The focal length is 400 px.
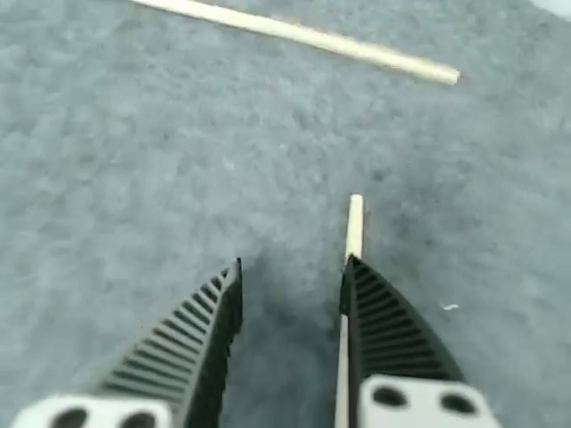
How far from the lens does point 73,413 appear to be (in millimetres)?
71

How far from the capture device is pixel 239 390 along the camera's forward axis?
0.136 m

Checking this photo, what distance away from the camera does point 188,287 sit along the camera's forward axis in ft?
0.483

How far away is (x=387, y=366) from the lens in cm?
8.4

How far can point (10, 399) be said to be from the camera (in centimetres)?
12.7

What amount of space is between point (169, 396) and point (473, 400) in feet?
0.186

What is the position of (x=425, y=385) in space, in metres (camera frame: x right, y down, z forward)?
(0.026, 0.032, 0.075)

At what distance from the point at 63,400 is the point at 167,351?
0.080 ft

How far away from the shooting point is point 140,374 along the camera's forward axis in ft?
0.273

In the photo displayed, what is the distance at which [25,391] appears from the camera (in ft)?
0.423

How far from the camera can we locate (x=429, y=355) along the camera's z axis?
8.7 cm

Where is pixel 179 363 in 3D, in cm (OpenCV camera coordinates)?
(-2.3, 3.2, 8.7)

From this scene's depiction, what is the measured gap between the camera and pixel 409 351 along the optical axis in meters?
0.088

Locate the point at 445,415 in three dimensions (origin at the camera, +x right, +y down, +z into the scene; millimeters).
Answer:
(28, 34, 70)
